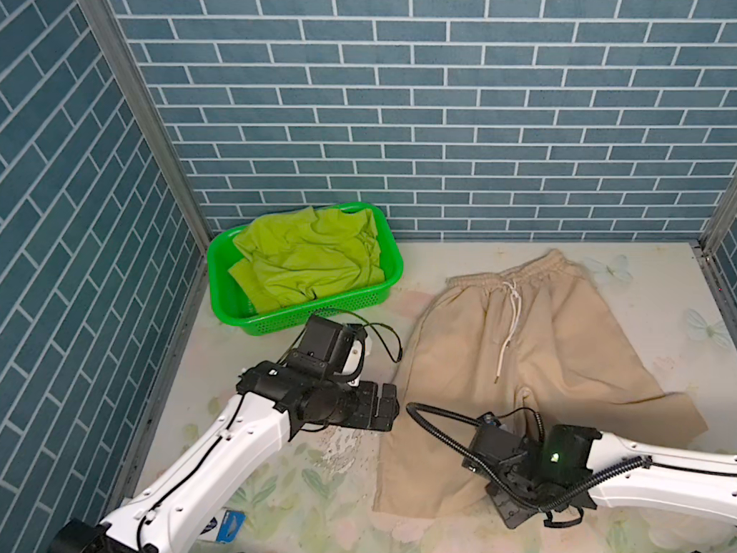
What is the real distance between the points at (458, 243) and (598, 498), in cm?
80.1
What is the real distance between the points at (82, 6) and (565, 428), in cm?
97.7
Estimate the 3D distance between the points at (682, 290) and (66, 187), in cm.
118.3
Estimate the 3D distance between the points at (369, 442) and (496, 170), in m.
0.612
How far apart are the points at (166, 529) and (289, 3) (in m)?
0.808
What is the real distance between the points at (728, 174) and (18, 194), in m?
1.277
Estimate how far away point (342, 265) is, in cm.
112.8
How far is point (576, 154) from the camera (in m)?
1.097
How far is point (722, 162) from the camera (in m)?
1.113
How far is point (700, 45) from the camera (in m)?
0.930
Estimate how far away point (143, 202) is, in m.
1.030
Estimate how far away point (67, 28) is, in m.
0.824
